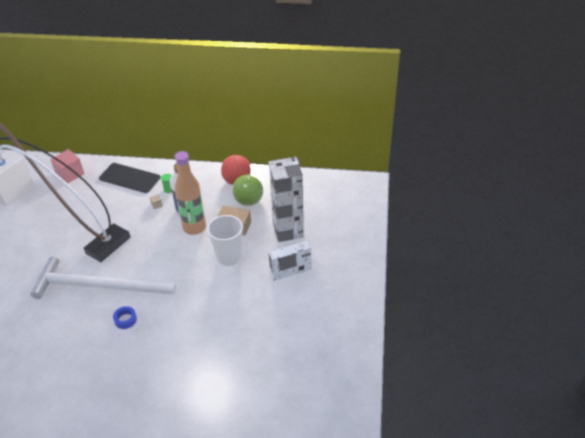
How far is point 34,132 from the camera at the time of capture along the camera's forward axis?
2.297m

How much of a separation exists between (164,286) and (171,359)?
188 millimetres

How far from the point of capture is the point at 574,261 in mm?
2512

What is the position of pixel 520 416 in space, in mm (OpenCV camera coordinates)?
(706, 613, 2064)

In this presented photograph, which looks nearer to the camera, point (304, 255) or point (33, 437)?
point (33, 437)

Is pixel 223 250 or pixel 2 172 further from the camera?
pixel 2 172

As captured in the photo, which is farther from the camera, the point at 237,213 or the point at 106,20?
the point at 106,20

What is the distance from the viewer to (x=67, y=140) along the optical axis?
2.304m

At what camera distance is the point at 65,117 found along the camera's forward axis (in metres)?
2.231

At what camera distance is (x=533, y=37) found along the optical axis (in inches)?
145.05

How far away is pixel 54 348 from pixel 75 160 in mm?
577

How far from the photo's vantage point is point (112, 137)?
2.267 m

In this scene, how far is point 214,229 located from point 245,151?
2.330ft

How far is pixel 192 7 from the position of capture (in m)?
4.036

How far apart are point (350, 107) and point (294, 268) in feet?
2.325

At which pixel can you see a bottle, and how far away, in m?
(188, 197), 1.583 m

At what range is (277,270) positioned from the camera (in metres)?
1.536

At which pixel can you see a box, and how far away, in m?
(290, 260), 1.529 m

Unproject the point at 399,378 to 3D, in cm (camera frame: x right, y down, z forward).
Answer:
(35.0, 52.0, 217.1)
